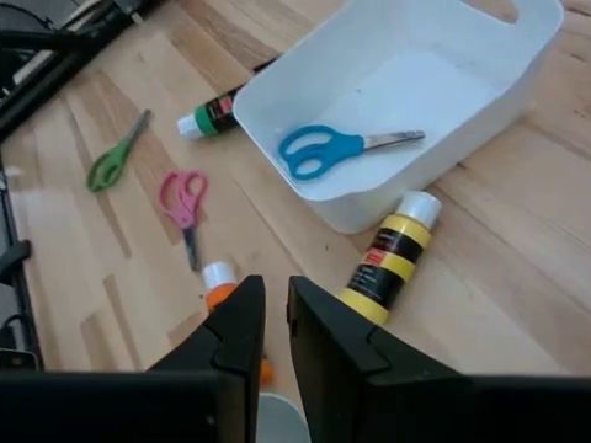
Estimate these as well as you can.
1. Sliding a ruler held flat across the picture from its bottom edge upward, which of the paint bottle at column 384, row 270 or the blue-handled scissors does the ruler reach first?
the paint bottle
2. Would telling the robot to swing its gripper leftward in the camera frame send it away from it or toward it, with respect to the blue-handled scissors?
away from it
